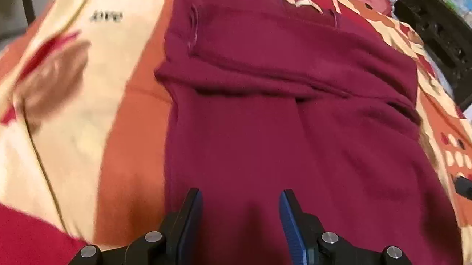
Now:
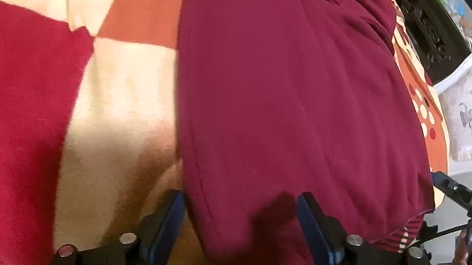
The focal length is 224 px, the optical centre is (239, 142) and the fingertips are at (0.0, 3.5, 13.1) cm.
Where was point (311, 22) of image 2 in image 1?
[317, 144]
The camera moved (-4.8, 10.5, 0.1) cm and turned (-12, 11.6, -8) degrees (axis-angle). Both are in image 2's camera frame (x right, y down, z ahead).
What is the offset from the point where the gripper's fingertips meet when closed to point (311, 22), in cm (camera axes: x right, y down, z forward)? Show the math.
Match in image 1: (317, 144)
Lens distortion: too large to triangulate
Estimated depth ≈ 22.5 cm
Right of the camera ≈ 8.5 cm
Down from the camera ≈ -14.1 cm
From the fingertips = (right, down, depth) - fingertips = (8.5, -14.1, 22.5) - (0.0, 3.5, 13.1) = (8.5, -17.6, 9.4) cm
Would closing now pinch that exact spot? no
